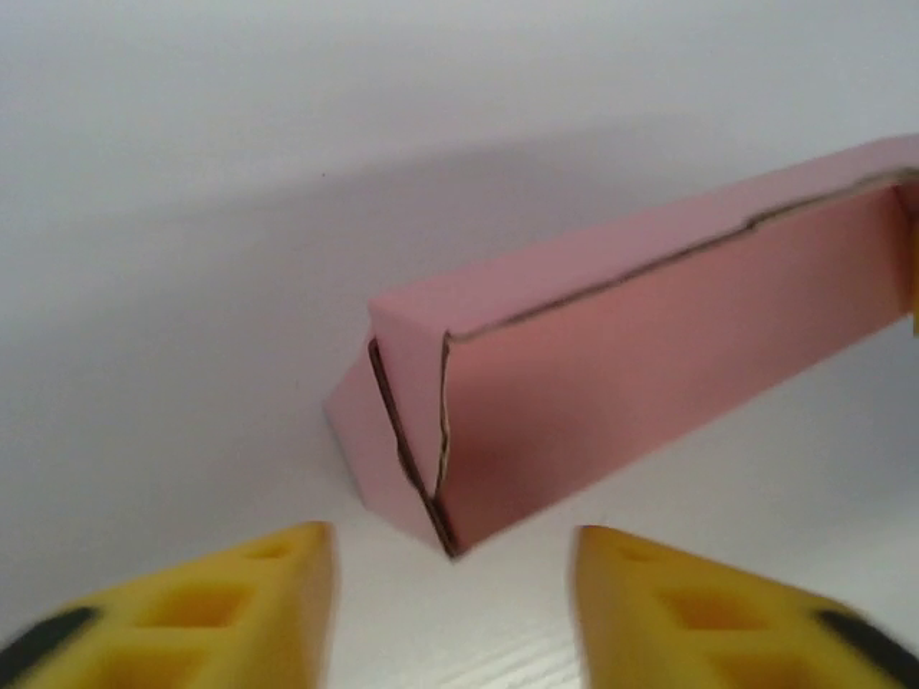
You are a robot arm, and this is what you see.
**Where is the pink box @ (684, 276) relative to my fingertips, in my own frame?
a) right by 45 mm, up by 33 mm and forward by 44 mm
b) right by 45 mm, down by 33 mm and forward by 44 mm
c) left by 45 mm, down by 33 mm and forward by 44 mm
d) left by 45 mm, up by 33 mm and forward by 44 mm**
a) right by 45 mm, up by 33 mm and forward by 44 mm

